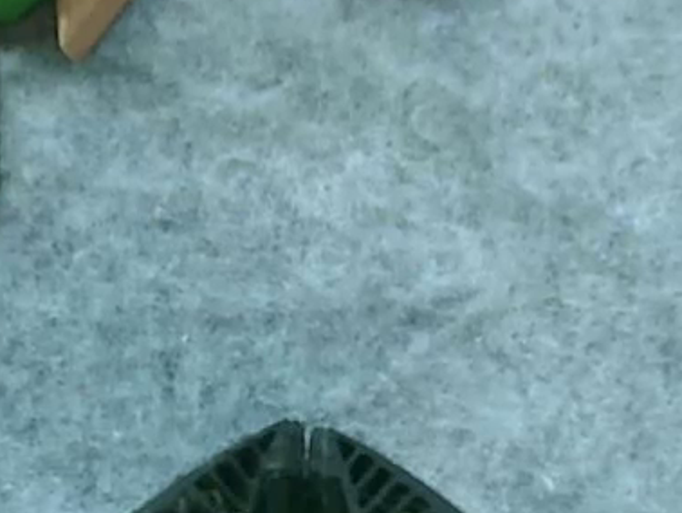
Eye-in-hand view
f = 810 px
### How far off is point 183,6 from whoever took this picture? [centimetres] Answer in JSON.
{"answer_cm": 15.7}

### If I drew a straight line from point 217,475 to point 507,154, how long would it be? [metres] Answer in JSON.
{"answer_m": 0.075}

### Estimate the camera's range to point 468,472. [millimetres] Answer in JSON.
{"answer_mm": 134}

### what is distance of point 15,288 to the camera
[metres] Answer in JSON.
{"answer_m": 0.151}

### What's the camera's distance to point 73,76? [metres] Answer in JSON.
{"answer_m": 0.157}

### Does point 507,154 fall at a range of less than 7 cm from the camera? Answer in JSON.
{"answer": false}

